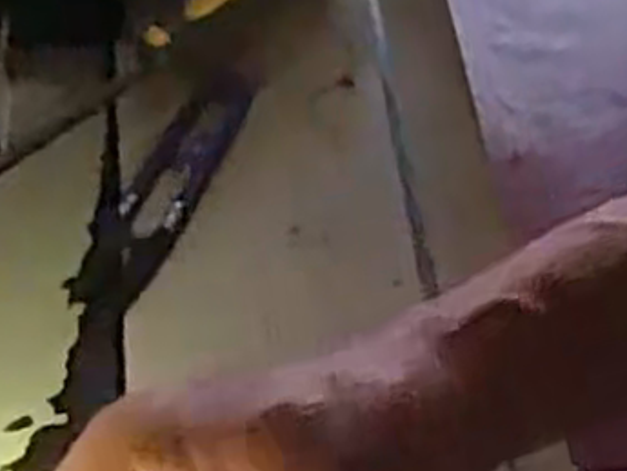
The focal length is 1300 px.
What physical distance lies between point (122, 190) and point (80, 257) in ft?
0.089

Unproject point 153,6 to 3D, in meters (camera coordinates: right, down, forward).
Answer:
(-0.057, -0.083, 0.482)

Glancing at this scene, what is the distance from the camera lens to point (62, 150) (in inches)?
17.59

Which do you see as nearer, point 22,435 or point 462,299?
point 462,299

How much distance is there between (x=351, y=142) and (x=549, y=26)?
1.227 m

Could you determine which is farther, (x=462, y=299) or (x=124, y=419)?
(x=462, y=299)

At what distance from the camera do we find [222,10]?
465mm

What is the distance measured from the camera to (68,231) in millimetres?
429

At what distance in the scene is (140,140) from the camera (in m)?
0.443

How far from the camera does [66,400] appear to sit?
39.1 cm

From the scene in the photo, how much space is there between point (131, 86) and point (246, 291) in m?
0.090

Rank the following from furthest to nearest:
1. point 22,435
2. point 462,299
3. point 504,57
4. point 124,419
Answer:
point 504,57
point 22,435
point 462,299
point 124,419

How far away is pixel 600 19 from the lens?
1.632 m

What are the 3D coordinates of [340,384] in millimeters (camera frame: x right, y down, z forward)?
(6, 34, 296)

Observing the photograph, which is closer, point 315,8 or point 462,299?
point 462,299

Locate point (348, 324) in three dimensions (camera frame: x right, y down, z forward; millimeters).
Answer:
(11, 28, 404)

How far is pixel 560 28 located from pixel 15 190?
4.136 feet

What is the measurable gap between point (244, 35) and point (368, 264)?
0.341 feet

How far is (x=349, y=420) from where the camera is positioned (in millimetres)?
291

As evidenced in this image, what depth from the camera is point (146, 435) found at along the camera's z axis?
290 mm

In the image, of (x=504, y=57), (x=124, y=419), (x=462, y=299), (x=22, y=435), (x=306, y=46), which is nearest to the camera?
(x=124, y=419)

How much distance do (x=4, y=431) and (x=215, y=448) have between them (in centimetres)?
12.1

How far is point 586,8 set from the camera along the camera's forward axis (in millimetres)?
1641
